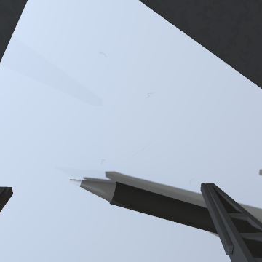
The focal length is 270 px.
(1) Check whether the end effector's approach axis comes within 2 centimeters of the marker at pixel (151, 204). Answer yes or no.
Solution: No.
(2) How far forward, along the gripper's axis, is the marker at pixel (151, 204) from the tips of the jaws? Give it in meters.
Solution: Around 0.029 meters to go.
